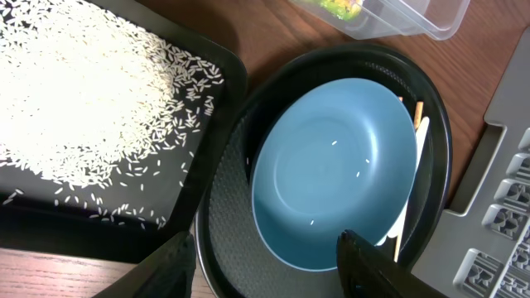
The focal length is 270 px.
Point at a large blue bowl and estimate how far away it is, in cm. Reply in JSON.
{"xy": [334, 172], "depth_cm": 32.1}
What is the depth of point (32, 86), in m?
0.195
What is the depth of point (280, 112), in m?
0.277
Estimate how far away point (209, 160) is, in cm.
25.0
